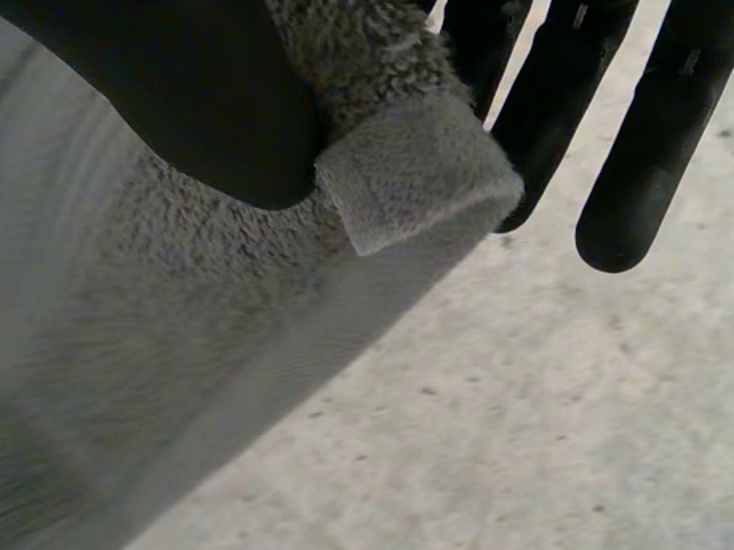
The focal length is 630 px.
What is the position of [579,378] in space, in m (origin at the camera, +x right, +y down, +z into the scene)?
(0.175, 0.085, 0.511)

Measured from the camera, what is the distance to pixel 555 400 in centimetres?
51.0

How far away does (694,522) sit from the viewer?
0.486m

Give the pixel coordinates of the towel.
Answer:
[374, 127]

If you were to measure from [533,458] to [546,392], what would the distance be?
0.175 ft

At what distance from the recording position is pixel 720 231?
1.708 ft

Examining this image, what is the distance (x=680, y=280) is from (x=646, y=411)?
115 millimetres

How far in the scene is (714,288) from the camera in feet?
1.687

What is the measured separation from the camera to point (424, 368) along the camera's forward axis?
0.519 m

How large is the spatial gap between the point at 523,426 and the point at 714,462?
15.6cm

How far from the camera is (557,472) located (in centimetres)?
50.1

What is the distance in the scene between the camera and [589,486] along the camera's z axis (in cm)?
49.7

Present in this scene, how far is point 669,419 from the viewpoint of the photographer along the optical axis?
50.0 centimetres

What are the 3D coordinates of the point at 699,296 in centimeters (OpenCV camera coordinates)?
(28.2, 1.8, 51.4)

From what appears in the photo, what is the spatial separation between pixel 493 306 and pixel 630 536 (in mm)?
211
